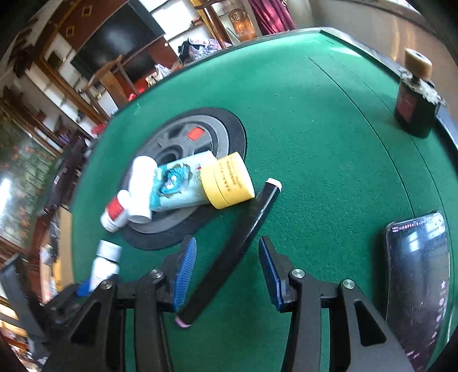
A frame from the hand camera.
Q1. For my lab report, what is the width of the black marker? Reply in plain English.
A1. roughly 1.5 centimeters

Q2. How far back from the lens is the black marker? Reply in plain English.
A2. Somewhere near 12.8 centimeters.

